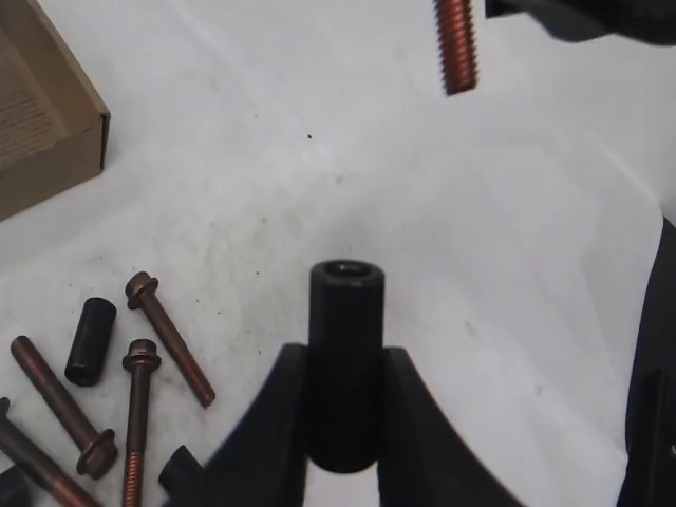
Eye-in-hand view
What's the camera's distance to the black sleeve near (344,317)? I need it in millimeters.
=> 103 mm
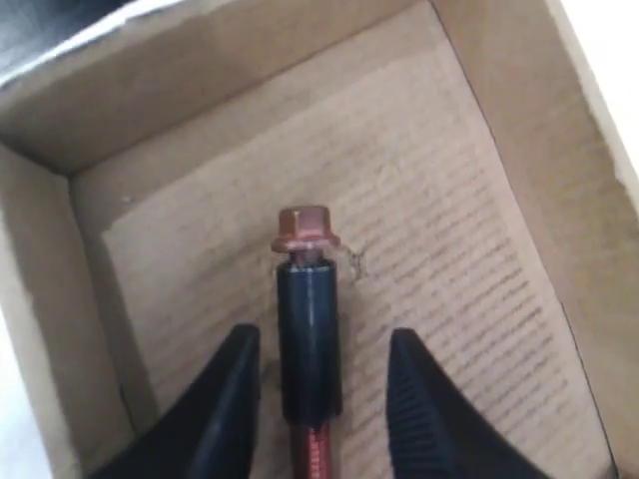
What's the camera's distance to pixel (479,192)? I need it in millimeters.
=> 161 mm
